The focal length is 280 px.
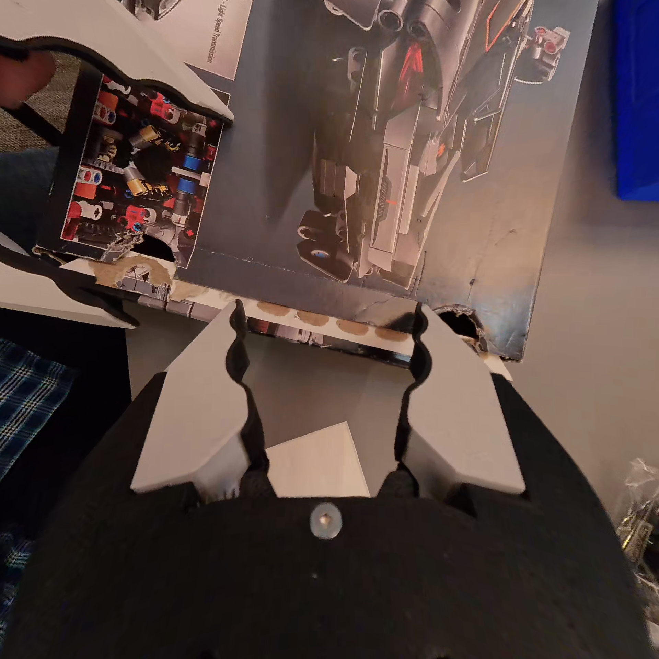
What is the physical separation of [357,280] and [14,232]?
0.905 feet

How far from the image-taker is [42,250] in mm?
135

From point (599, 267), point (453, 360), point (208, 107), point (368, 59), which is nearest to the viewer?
point (453, 360)

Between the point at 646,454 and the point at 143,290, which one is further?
the point at 646,454

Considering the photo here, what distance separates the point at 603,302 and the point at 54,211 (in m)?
0.38

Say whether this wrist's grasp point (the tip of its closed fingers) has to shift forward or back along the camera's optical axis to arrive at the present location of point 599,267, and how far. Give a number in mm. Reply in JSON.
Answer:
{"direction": "forward", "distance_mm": 84}

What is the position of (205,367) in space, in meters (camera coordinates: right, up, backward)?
(-0.040, -0.012, -0.089)

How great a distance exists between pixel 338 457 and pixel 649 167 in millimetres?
316

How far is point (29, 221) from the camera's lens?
22.0 centimetres

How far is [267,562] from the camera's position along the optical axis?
0.04 meters

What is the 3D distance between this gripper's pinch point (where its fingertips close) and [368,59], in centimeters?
13.7

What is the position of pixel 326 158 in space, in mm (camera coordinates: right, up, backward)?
(-2, 94, -152)

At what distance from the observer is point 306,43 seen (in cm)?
15.1

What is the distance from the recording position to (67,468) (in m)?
0.25

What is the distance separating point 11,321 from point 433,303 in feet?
1.04

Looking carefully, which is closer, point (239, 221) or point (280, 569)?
point (280, 569)

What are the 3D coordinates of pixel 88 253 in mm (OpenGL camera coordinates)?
(-120, 38, -138)

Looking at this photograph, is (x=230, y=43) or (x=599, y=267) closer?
(x=230, y=43)

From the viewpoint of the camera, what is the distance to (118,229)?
140mm

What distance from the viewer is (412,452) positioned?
71 millimetres

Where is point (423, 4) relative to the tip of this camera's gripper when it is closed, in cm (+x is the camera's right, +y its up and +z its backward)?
(5.2, 16.7, -0.3)

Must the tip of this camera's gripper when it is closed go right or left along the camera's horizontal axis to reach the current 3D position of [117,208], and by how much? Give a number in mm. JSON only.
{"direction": "left", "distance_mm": 108}

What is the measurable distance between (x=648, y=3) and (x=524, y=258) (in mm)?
234

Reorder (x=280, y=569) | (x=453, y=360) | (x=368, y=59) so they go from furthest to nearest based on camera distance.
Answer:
(x=368, y=59) → (x=453, y=360) → (x=280, y=569)

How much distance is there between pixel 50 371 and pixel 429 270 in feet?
1.05

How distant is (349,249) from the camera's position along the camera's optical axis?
0.15 meters

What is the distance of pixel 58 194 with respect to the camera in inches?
5.35
